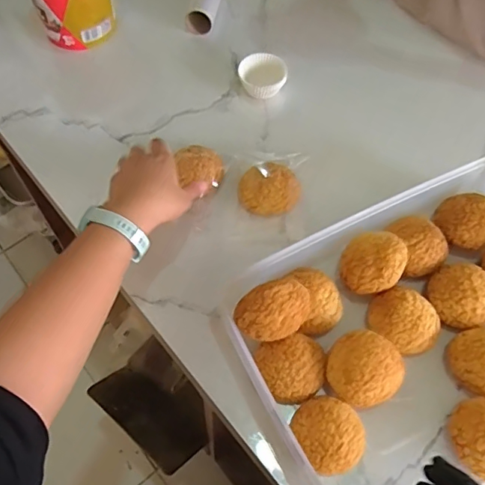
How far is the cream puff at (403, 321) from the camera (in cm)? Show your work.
Opposite edges: (374, 297), (433, 343)
Physical size ≈ 7.8 cm
Apparent size = sqrt((433 - 374)^2 + (343 - 297)^2) = 75 px
Focal length ≈ 490 px
Depth = focal length * physical size / apparent size = 490 * 7.8 / 75 = 51.0 cm
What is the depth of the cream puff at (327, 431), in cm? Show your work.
Opposite edges: (310, 398), (351, 469)
Physical size ≈ 7.7 cm
Apparent size = sqrt((351 - 310)^2 + (469 - 398)^2) = 82 px
Depth = focal length * physical size / apparent size = 490 * 7.7 / 82 = 46.0 cm
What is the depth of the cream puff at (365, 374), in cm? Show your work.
Opposite edges: (365, 329), (365, 409)
Physical size ≈ 7.8 cm
Apparent size = 409 - 329 = 80 px
Depth = focal length * physical size / apparent size = 490 * 7.8 / 80 = 47.8 cm
